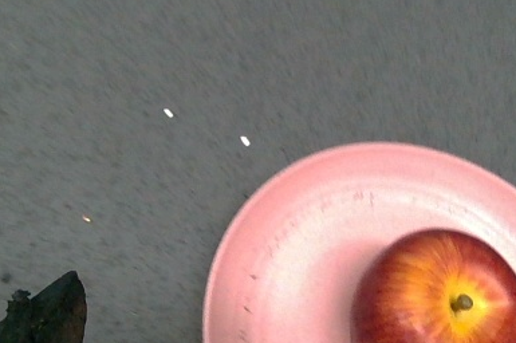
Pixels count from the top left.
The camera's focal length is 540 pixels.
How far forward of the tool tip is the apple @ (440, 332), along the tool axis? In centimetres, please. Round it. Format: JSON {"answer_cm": 8}
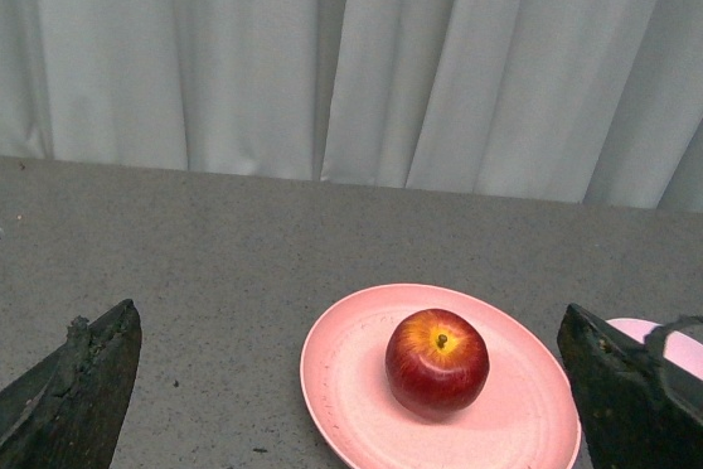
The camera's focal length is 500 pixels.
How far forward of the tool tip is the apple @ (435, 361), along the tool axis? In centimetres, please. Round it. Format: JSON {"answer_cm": 20}
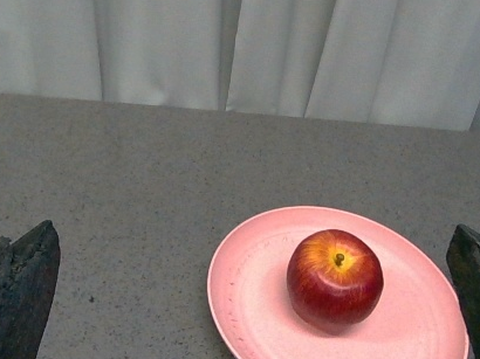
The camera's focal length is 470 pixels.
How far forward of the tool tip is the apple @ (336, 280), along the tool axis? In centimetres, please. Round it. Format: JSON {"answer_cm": 19}
